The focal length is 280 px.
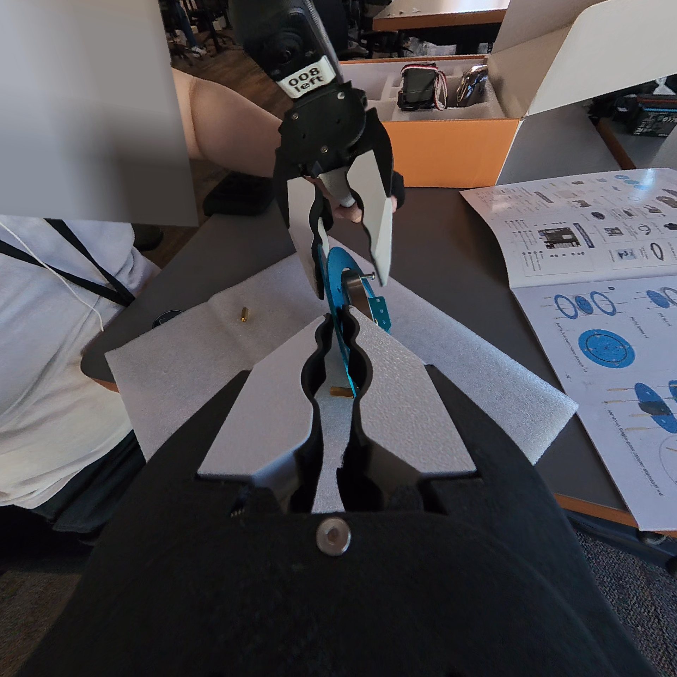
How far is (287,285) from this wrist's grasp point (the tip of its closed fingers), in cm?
18.2

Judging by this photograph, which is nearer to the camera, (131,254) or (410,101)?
(131,254)

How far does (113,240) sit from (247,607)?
0.399 m

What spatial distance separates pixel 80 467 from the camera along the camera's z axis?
32.5cm

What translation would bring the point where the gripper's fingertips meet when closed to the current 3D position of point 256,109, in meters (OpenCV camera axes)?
(-0.098, -0.264, 0.191)

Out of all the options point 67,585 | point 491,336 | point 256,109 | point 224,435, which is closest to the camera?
point 224,435

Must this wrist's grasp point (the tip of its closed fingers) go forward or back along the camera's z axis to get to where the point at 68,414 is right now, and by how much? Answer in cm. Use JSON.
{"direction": "forward", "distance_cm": 13.3}

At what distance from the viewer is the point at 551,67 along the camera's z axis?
0.310 meters

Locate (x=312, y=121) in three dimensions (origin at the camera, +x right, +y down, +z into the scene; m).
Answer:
(-0.021, -0.175, 0.229)

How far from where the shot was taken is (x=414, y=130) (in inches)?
14.67

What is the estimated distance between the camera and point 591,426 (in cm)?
20.9

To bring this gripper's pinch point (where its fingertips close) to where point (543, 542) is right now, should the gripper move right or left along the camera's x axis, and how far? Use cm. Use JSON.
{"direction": "right", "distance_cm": 4.0}

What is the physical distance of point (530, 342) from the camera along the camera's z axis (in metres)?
0.257

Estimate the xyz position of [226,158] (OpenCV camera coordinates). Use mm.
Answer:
(-152, -244, 384)

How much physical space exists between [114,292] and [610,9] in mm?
569

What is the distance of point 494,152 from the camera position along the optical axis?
1.240ft

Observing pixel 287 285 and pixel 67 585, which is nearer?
pixel 287 285

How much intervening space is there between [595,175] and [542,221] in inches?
6.30

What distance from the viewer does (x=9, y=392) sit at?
24.8cm

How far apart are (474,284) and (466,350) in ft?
0.299

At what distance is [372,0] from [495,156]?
3254 mm

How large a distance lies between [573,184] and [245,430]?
0.516 metres

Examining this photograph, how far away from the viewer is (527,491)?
61 mm

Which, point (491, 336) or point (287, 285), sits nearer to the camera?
point (491, 336)

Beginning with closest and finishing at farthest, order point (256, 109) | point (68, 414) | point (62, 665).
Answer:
1. point (62, 665)
2. point (68, 414)
3. point (256, 109)

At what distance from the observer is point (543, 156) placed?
1.510ft

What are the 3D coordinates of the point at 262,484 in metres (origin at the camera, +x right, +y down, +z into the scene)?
(-0.017, 0.033, 0.064)
